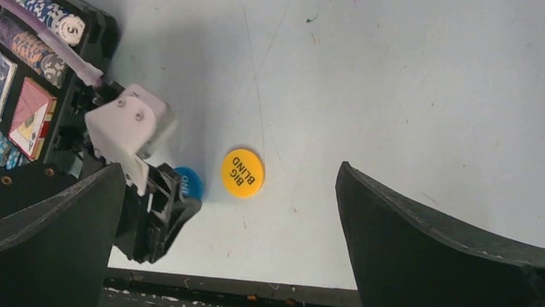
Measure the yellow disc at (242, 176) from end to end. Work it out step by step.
Real size ≈ 4.9 cm
Opposite edges: (242, 149), (242, 197)
Size in the image = 197 - 149 = 48 px
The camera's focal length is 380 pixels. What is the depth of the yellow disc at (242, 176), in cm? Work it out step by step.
Depth = focal length · real size / size in the image = 380 · 4.9 / 48 = 38.8 cm
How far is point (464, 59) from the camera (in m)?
0.295
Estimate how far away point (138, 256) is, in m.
0.324
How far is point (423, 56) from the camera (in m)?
0.311
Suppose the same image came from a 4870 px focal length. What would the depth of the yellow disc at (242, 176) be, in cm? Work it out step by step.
Depth = focal length · real size / size in the image = 4870 · 4.9 / 48 = 497.1 cm
